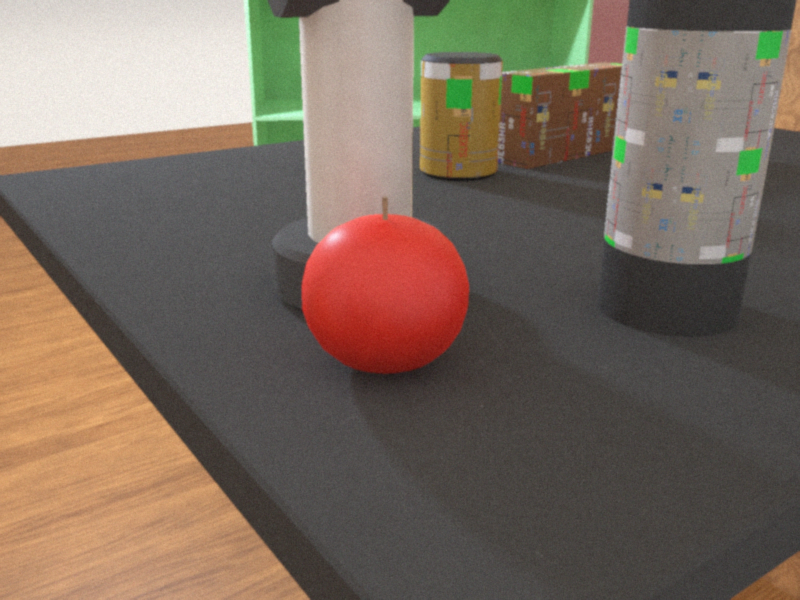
> Check whether the box located at (557, 113) lies at a greater depth than the point at (398, 570). Write 1 for yes and 0 for no.
1
> Check whether the point at (409, 275) lies at a greater depth than the can located at (460, 115). Write 1 for yes and 0 for no.
0
> Check whether the point at (738, 182) lies at a greater depth than the point at (553, 60). Write 1 for yes and 0 for no.
0
> Check whether the point at (638, 116) lies at a greater depth than the point at (596, 118). Write 1 for yes and 0 for no.
0
> how far the can located at (460, 115) from the box located at (557, 113)
13.2 centimetres.
> Determine the distance from the point at (638, 116) to the point at (738, 182).
5.7 centimetres.
